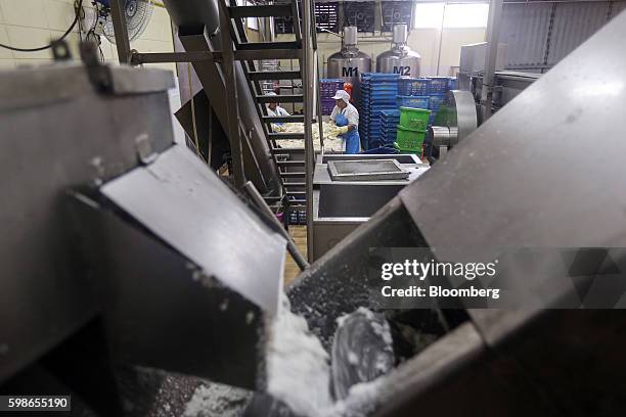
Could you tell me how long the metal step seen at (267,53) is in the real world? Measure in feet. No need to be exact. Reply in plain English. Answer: Estimated 2 ft.
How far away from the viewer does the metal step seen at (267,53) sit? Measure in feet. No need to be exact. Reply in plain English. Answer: The metal step seen at (267,53) sits about 16 ft away.
